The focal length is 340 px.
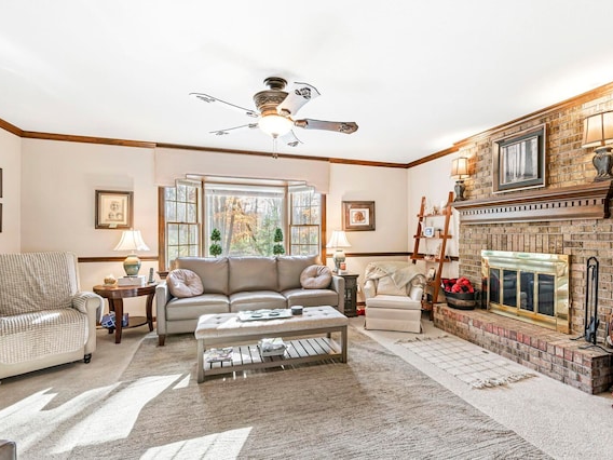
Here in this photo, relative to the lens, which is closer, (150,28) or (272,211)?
(150,28)

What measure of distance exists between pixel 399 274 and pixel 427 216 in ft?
4.04

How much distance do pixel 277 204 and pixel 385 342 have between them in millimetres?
2992

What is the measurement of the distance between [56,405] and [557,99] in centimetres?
490

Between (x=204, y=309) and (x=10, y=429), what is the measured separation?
1927mm

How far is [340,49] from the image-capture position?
2287mm

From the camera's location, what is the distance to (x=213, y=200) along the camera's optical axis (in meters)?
5.54

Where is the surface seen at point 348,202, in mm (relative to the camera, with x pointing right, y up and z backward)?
(703, 459, -5597)

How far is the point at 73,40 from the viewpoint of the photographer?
2.25m

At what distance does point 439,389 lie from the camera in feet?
8.64

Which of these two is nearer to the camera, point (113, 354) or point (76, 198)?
point (113, 354)

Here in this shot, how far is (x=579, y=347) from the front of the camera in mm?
2720

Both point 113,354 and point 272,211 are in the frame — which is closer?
point 113,354

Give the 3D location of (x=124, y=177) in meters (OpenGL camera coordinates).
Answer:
(-2.46, 0.71, -4.65)

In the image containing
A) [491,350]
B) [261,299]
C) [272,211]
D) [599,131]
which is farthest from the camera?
[272,211]

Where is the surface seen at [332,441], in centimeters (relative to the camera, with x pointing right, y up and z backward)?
(16, -127, -202)

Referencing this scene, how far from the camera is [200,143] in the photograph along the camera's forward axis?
478cm

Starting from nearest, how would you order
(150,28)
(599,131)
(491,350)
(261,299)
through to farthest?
(150,28) < (599,131) < (491,350) < (261,299)

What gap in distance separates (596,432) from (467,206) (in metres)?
2.78

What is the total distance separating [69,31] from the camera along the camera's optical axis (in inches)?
84.8

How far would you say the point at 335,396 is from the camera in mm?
2543

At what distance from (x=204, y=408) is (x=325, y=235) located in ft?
11.3

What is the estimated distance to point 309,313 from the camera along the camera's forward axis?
3360mm
